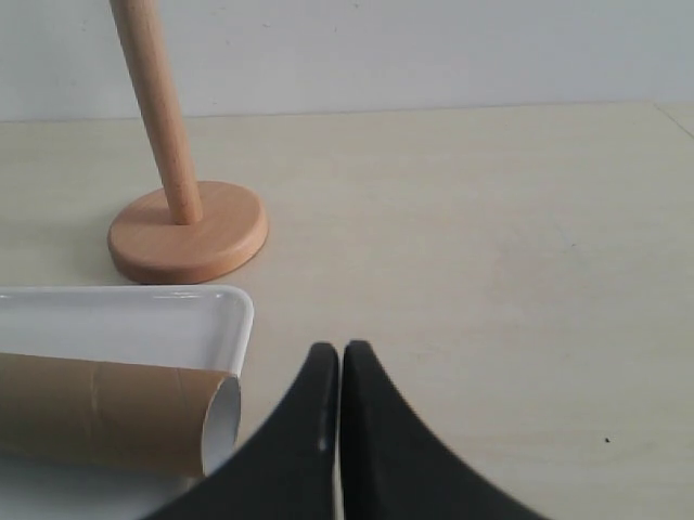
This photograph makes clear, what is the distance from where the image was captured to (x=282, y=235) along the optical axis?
17.73 inches

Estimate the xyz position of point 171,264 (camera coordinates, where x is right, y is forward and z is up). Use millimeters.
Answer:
(-129, 397, -20)

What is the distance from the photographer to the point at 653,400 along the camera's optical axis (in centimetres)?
30.0

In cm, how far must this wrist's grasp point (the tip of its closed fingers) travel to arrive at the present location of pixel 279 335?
24.2

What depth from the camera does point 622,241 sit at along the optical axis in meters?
0.419

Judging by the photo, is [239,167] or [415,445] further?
[239,167]

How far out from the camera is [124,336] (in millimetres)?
361

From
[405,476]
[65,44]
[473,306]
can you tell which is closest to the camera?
[405,476]

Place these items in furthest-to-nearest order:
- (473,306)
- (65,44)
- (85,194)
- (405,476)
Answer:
(65,44) > (85,194) > (473,306) > (405,476)

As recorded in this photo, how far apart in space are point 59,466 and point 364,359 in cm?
25.3

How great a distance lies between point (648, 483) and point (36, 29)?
69.9 centimetres

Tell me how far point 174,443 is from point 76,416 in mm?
49

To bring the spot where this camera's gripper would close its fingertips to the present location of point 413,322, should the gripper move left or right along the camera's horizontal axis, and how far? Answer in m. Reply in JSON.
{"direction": "right", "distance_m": 0.046}

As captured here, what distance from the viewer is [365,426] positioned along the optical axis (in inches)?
3.23

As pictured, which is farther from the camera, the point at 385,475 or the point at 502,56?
the point at 502,56

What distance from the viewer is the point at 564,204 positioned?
467 millimetres

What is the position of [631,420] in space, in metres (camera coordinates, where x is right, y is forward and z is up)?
(0.154, 0.290, -0.098)

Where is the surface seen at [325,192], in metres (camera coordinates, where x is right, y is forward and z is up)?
(-0.019, 0.505, 0.044)

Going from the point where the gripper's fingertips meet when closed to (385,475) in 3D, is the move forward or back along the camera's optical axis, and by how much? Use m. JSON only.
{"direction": "back", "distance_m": 0.052}

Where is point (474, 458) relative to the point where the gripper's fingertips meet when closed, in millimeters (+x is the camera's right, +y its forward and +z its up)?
(67, 157, -82)

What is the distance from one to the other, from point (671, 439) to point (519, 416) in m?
0.075

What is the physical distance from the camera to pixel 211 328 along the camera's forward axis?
0.364m

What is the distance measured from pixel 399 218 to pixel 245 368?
0.195 meters

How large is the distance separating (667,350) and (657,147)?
0.297 meters

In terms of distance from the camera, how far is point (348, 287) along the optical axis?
391mm

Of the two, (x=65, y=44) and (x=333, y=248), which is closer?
(x=333, y=248)

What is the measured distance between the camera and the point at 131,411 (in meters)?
0.246
